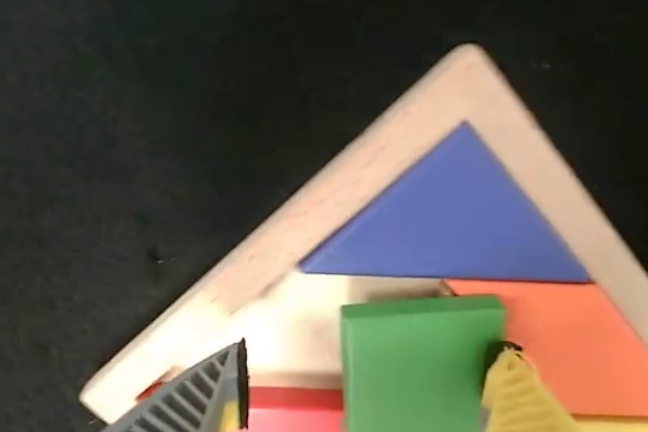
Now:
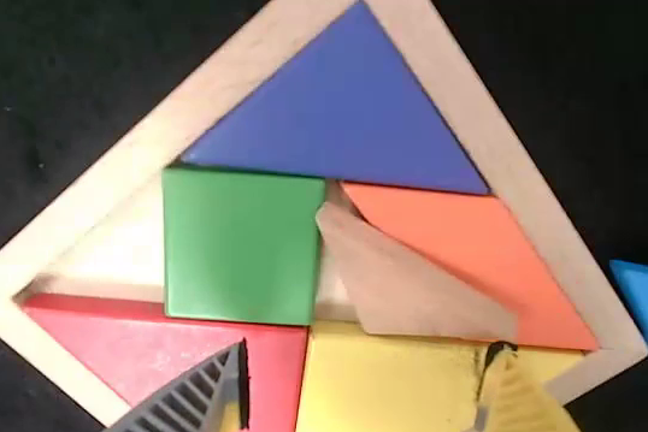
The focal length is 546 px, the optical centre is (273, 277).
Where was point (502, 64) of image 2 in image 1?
[596, 163]
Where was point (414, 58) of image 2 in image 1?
[517, 168]
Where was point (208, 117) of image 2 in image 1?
[321, 230]
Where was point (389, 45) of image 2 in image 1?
[493, 158]
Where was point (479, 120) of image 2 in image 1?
[579, 219]
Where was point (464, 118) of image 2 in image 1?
[564, 217]
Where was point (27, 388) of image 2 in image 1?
out of view
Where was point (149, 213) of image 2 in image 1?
[261, 315]
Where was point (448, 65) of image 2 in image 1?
[550, 173]
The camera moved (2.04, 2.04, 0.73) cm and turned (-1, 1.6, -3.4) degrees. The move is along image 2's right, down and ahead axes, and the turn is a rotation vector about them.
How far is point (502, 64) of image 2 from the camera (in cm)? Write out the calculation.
Match in image 1: (596, 163)
Lens distortion: small
With the camera's turn undone = (596, 163) rotated by (1, -1.6, 3.4) degrees = (583, 174)
Parallax in y = 174 - 64 = 110 px
Pixels from centre = 174 - 277 = -103 px
Depth = (focal length * move down - pixels from centre * move ahead) / parallax = (546 * 2.04 - (-103) * 0.73) / 110 = (1113.84 - (-75.19)) / 110 = 1189.03 / 110 = 10.8 cm
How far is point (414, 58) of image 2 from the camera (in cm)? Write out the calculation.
Match in image 1: (517, 168)
Lens distortion: small
With the camera's turn undone = (517, 168) rotated by (1, -1.6, 3.4) degrees = (506, 174)
Parallax in y = 174 - 58 = 116 px
Pixels from centre = 174 - 277 = -103 px
Depth = (focal length * move down - pixels from centre * move ahead) / parallax = (546 * 2.04 - (-103) * 0.73) / 116 = (1113.84 - (-75.19)) / 116 = 1189.03 / 116 = 10.3 cm
